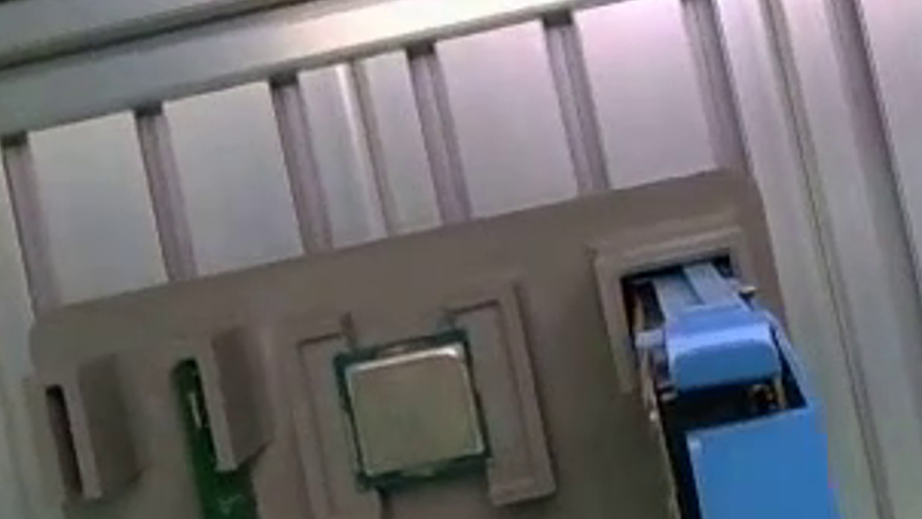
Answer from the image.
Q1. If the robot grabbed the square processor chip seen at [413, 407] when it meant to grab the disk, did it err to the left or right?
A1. left

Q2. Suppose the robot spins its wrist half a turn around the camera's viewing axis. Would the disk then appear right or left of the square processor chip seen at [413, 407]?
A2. left

